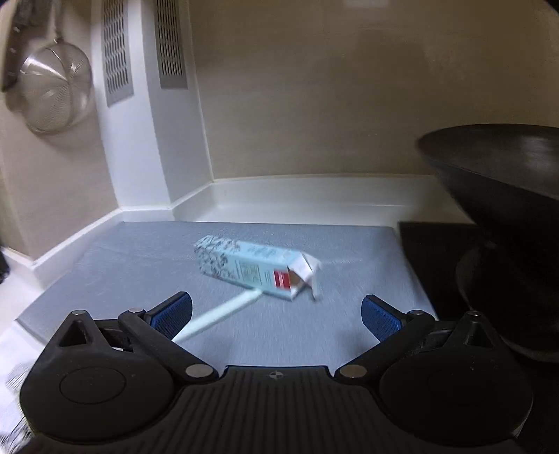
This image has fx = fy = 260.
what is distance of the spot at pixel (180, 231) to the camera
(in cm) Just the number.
38.4

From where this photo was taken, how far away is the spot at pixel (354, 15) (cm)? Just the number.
31.8

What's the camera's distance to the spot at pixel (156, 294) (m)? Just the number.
0.266

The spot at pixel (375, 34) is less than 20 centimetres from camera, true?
No

